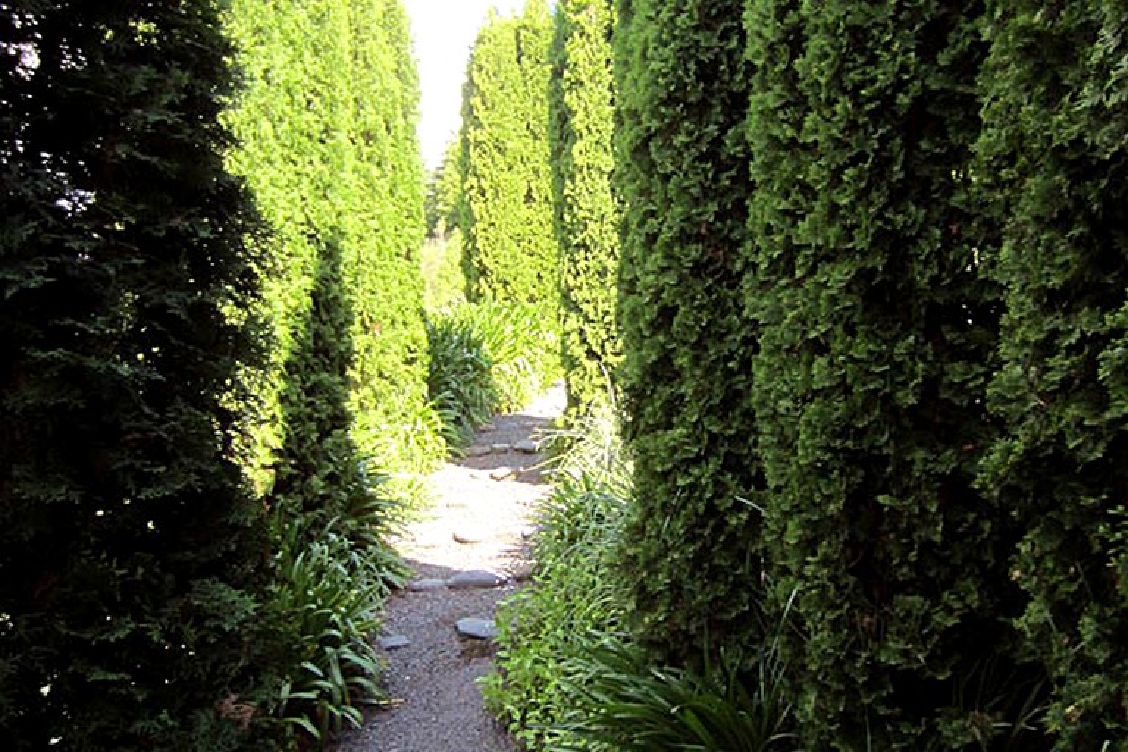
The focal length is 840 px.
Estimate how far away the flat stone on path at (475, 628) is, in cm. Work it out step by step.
Endpoints: (454, 626), (497, 630)
Actual size ≈ 23.3 cm
Size in the image = √((497 - 454)² + (630 - 626)²) = 43 px
Depth = focal length · actual size / size in the image = 840 · 23.3 / 43 = 455.2 cm
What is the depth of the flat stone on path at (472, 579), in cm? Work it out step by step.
Endpoints: (445, 581), (507, 578)
Actual size ≈ 39.2 cm
Size in the image = √((507 - 445)² + (581 - 578)²) = 62 px
Depth = focal length · actual size / size in the image = 840 · 39.2 / 62 = 531.1 cm
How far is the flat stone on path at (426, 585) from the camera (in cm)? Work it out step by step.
Endpoints: (406, 585), (446, 583)
Actual size ≈ 25.2 cm
Size in the image = √((446 - 406)² + (585 - 583)²) = 40 px
Depth = focal length · actual size / size in the image = 840 · 25.2 / 40 = 529.2 cm
